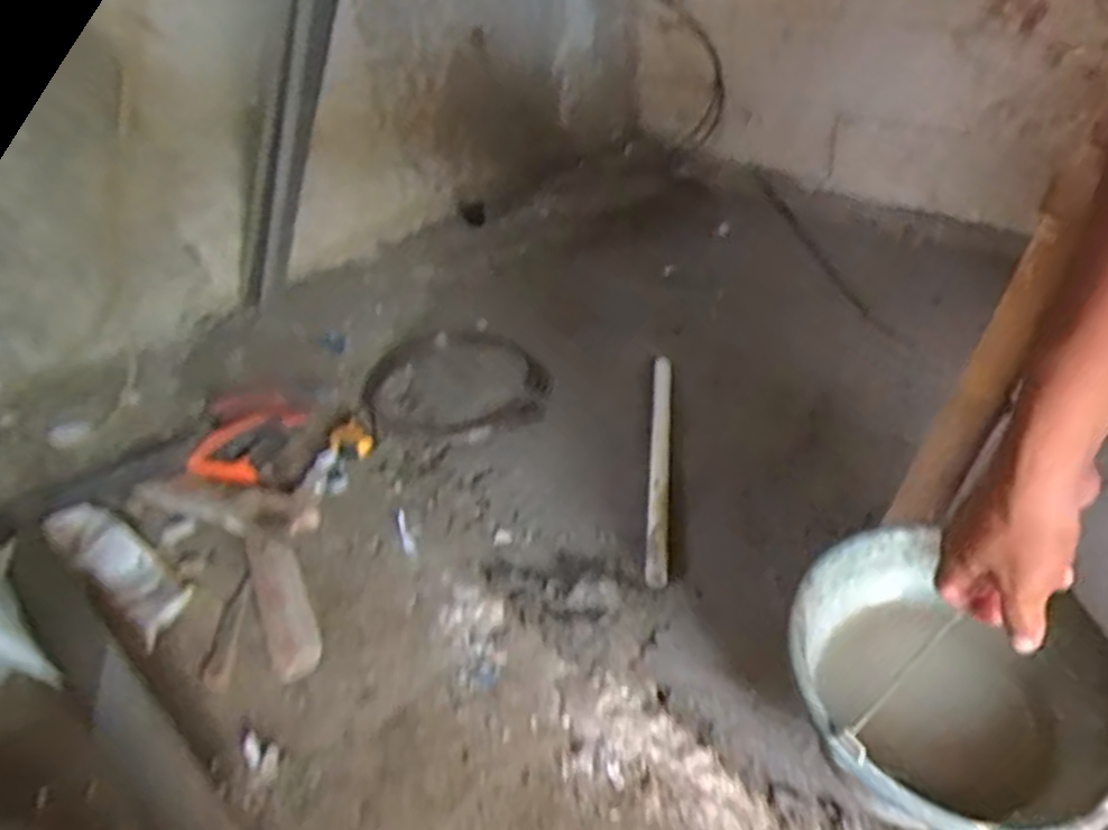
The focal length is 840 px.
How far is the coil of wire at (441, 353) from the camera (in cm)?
146.6
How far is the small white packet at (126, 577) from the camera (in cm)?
111.7
